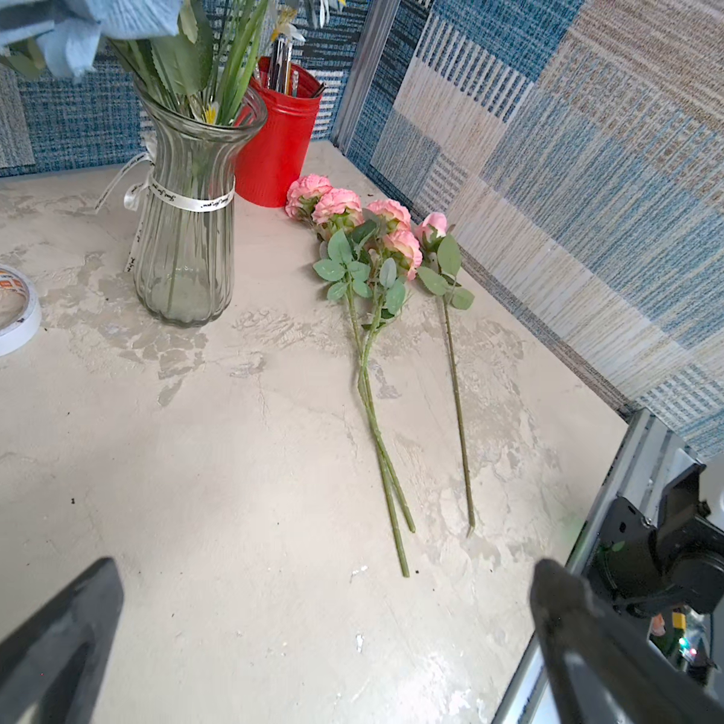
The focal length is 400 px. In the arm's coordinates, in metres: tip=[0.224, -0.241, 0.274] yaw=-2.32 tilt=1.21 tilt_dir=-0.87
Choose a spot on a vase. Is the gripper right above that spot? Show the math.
Vase: pixel (184, 237)
Where the gripper would land: (212, 681)
Error right in the picture ≈ -0.091 m
Error up in the picture ≈ 0.287 m
Picture right, in the arm's axes = (cos(yaw), sin(yaw)) = (cos(-2.32), sin(-2.32)) = (-0.681, -0.732)
Picture up, in the arm's axes = (-sin(yaw), cos(yaw)) = (0.732, -0.681)
Move = error right * picture right + error up * picture up = -0.091 * (-0.681, -0.732) + 0.287 * (0.732, -0.681) = (0.272, -0.129) m
New position = tip + move = (0.224, -0.241) + (0.272, -0.129) = (0.496, -0.370) m
Length of the move = sqrt(0.272^2 + (-0.129)^2) = 0.301 m
Lined up (within 0.02 m)? 0.301 >= 0.02, so no
